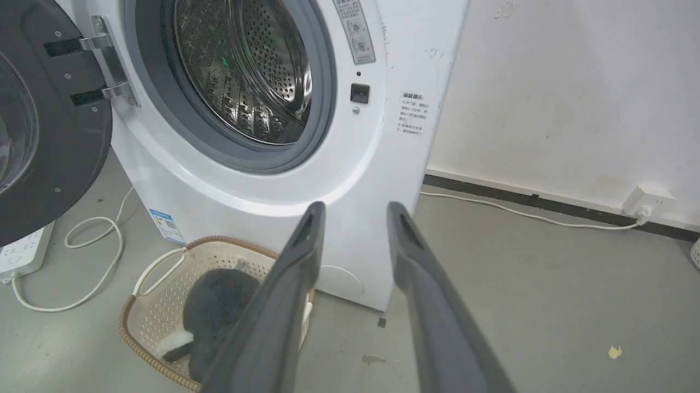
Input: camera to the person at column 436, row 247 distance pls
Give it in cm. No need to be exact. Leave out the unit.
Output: No person in view
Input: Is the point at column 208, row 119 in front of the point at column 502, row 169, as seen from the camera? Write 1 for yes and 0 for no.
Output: 1
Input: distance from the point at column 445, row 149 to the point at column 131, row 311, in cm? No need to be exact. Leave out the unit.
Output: 90
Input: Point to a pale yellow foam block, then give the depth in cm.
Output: Not in this picture
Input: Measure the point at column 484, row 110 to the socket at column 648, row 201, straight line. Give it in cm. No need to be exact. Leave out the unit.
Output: 56
